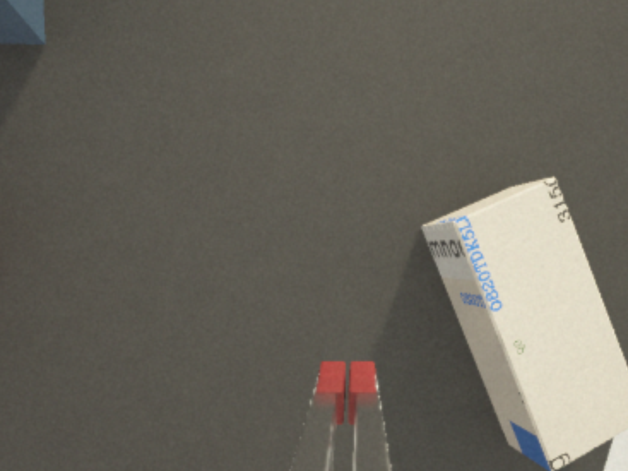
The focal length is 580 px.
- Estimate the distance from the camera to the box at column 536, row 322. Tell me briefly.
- I'd say 16.9 cm.
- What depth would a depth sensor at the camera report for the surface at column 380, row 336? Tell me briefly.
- It's roughly 19.1 cm from the lens.
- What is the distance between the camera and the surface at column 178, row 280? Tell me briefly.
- Depth: 18.3 cm.
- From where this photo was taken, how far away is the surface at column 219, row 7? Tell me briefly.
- Roughly 18.7 cm from the viewpoint.
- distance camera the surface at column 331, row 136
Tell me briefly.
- I'd estimate 19.1 cm.
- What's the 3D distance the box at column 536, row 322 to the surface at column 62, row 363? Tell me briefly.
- They're about 14.1 cm apart.
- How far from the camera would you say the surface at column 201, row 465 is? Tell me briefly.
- The surface at column 201, row 465 sits about 18.2 cm away.
